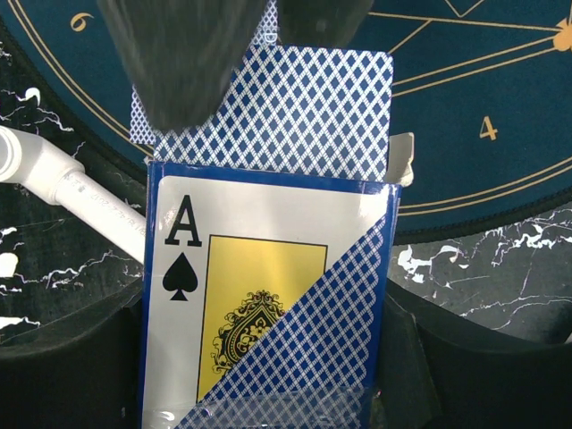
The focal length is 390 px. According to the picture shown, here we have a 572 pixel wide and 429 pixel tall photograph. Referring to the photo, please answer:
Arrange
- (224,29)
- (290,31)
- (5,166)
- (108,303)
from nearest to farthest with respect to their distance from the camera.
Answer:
(224,29) → (108,303) → (290,31) → (5,166)

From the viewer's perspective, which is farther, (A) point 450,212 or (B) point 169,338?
(A) point 450,212

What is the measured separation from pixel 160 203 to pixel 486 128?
0.231 m

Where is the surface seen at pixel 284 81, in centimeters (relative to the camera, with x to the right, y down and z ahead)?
(0.0, -3.5, 10.3)

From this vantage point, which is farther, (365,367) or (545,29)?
(545,29)

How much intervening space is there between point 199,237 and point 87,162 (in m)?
0.209

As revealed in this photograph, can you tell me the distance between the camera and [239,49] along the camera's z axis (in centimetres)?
6.5

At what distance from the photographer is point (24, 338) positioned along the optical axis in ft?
0.249

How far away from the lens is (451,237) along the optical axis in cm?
25.9

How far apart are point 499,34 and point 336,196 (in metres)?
0.224

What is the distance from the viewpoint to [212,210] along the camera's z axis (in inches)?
3.94

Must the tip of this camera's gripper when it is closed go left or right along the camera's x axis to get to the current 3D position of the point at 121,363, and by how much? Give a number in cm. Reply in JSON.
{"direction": "left", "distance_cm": 2.8}

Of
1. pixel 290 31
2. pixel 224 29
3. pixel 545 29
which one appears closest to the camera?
pixel 224 29

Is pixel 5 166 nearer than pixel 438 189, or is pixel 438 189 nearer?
pixel 5 166

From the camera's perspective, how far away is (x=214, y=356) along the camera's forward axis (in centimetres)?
10.1

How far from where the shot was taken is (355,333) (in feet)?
0.338

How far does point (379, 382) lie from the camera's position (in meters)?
0.105

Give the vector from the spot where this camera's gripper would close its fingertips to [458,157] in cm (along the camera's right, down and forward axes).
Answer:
(12.1, -5.7, 10.7)

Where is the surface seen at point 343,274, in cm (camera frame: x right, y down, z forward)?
(1.5, 1.6, 10.3)

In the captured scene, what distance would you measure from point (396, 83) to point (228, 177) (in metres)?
0.194

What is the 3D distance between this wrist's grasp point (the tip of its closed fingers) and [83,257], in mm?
181

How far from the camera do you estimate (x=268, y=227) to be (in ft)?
0.333

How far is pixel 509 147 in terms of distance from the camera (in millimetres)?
255

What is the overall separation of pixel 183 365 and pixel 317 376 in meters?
0.036

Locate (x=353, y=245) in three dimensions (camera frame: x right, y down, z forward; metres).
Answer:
(0.018, 0.008, 0.103)

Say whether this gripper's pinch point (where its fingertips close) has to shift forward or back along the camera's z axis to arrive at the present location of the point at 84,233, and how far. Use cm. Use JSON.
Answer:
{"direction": "forward", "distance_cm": 11.9}
